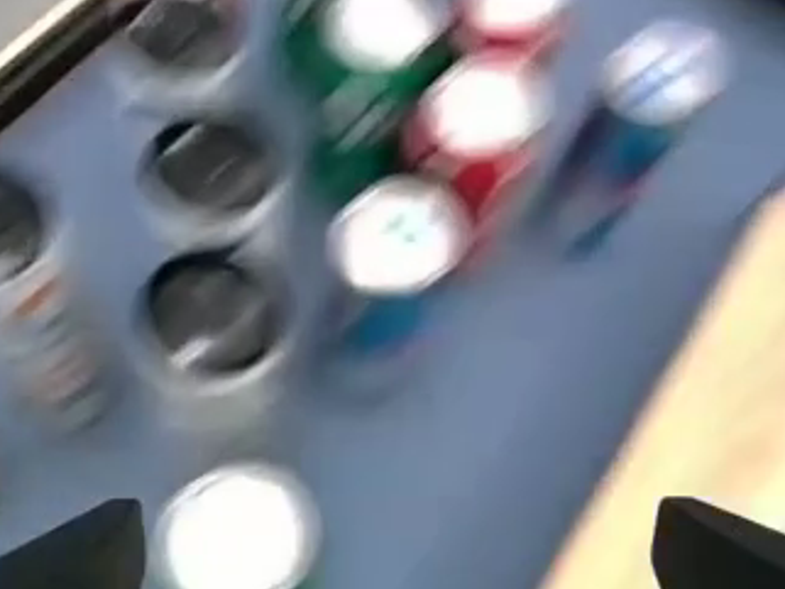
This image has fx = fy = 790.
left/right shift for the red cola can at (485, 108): Right 6.5 cm
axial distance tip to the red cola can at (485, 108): 30.5 cm
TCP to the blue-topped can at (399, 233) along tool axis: 23.8 cm
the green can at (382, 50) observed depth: 38.8 cm
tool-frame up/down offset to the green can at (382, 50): Up 8.1 cm
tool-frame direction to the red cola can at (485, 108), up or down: Up
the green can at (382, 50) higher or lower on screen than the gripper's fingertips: Higher
